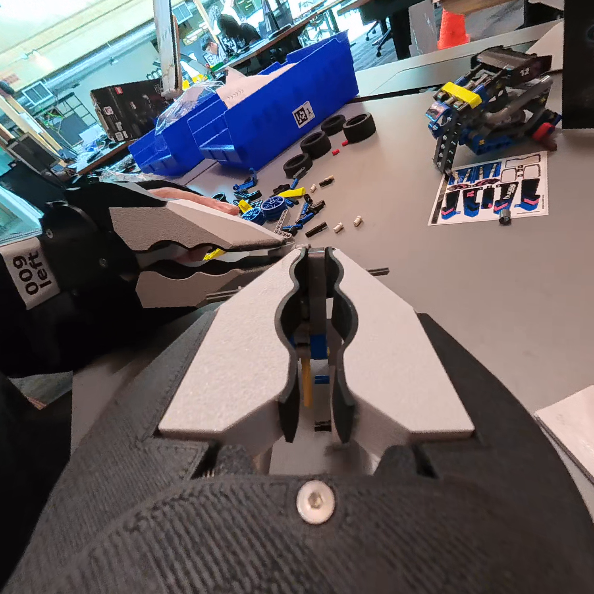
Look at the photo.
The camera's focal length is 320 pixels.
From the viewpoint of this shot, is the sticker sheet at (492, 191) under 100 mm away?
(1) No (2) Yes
(1)
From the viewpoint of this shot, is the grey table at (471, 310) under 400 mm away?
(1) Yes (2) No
(1)
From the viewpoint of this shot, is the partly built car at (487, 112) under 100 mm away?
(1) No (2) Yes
(1)
